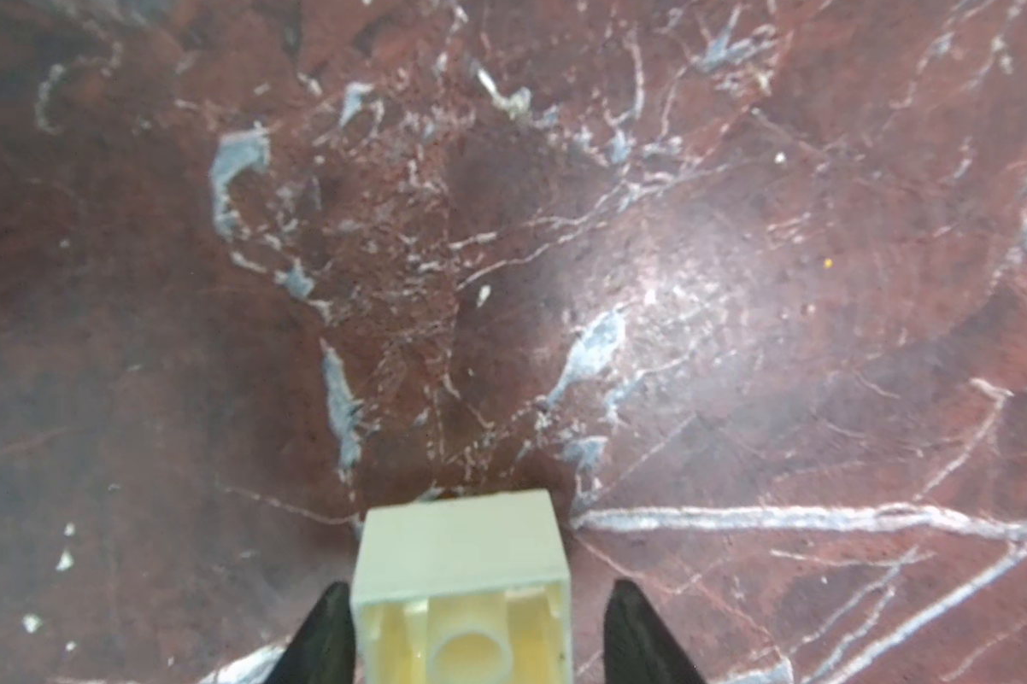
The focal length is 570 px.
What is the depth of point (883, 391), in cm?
10.5
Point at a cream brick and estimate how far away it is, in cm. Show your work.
Position in the image: (465, 621)
Endpoints: (357, 643), (570, 617)
Apparent size = sqrt((570 - 357)^2 + (643 - 617)^2) = 215 px
Real size ≈ 3.2 cm
Distance = focal length * real size / apparent size = 570 * 3.2 / 215 = 8.5 cm
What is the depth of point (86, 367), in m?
0.094
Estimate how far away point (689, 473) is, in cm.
10.7
